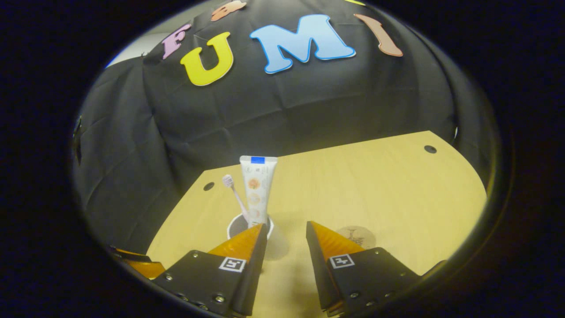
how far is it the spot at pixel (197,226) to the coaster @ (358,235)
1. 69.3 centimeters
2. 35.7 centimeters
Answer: 2
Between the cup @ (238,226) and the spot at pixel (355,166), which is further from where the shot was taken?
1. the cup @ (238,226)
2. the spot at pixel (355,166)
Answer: 2
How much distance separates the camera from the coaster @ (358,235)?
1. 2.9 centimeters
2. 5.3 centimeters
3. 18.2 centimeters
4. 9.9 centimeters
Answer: 3
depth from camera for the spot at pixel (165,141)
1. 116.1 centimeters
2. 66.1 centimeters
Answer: 2
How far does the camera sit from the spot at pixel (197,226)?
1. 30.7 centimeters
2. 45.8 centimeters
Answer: 1
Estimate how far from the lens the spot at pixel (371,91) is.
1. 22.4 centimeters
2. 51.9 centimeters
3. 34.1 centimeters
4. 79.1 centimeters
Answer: 3
